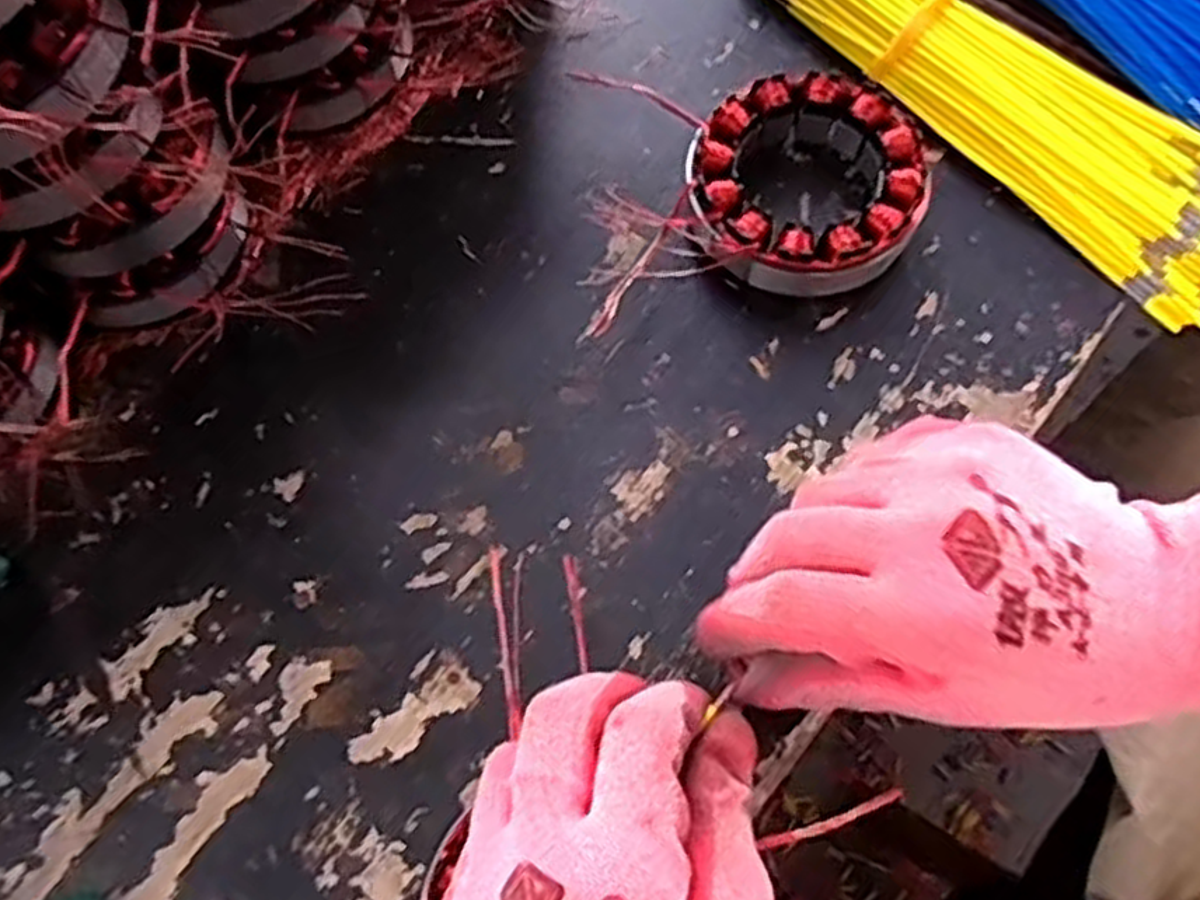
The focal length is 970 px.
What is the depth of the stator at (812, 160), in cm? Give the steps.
Edge pixels: (683, 185), (931, 185)
Real size ~ 9.6 cm
Size in the image = 931 - 683 = 248 px
Distance = focal length * real size / size in the image = 970 * 9.6 / 248 = 37.5 cm
